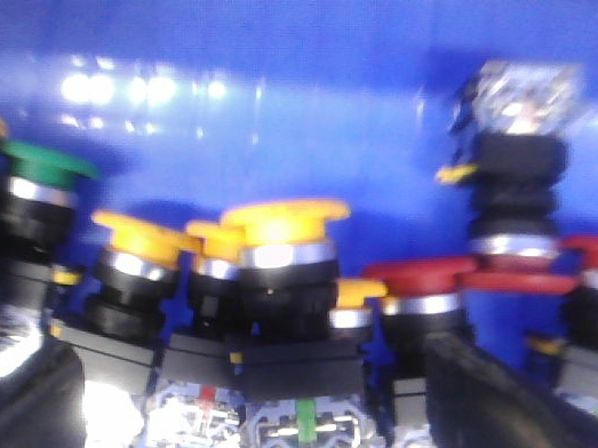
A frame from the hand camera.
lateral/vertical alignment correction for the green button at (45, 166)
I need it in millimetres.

left: 65mm and up: 34mm

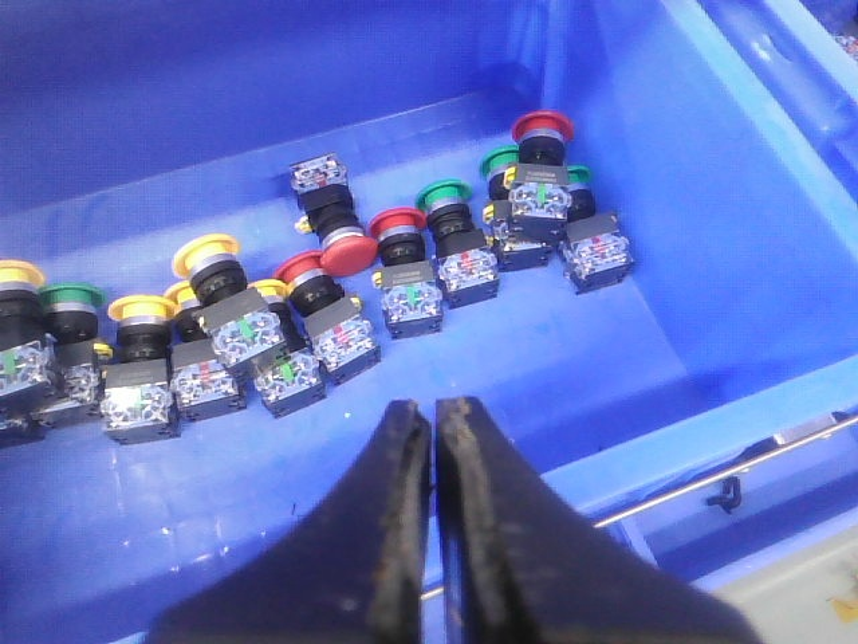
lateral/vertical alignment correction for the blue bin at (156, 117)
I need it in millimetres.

left: 165mm and up: 30mm

